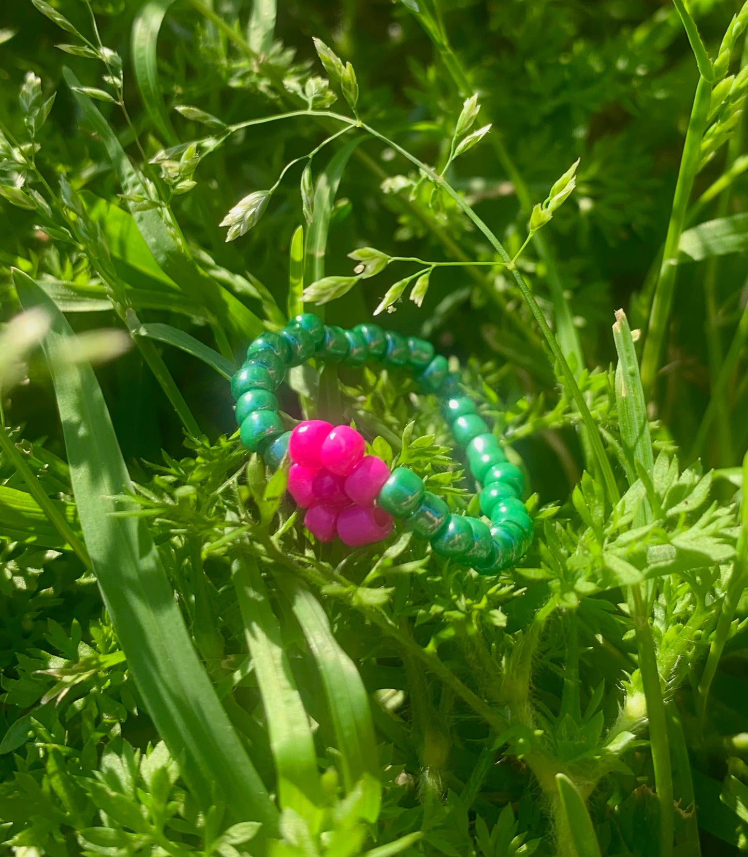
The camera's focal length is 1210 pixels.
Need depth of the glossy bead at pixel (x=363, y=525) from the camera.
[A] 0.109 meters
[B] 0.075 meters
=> B
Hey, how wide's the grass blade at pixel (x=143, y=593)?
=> 0.003 meters
